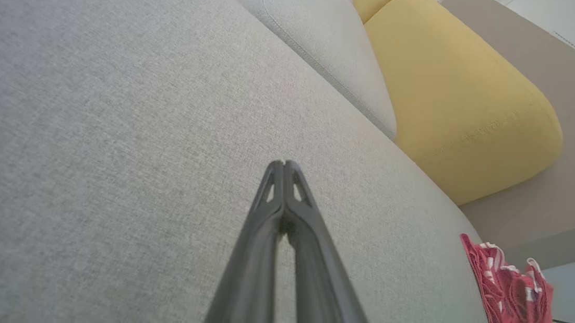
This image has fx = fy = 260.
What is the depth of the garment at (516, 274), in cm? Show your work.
Real size ≈ 10.6 cm
Edges: (479, 287), (539, 267)
Size in pixels = √((539 − 479)² + (287 − 267)²) = 63 px
Distance from the camera = focal length × real size ÷ size in pixels = 260 × 10.6 ÷ 63 = 43.7 cm
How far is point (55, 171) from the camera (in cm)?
12.6
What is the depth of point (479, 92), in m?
0.684
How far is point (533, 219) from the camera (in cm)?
68.7
